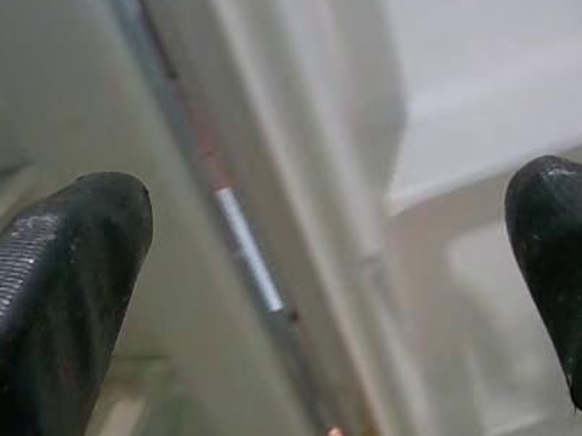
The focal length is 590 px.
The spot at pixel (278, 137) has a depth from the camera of 27 cm.
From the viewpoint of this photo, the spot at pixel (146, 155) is 33 cm away.
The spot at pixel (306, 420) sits 45 cm from the camera.
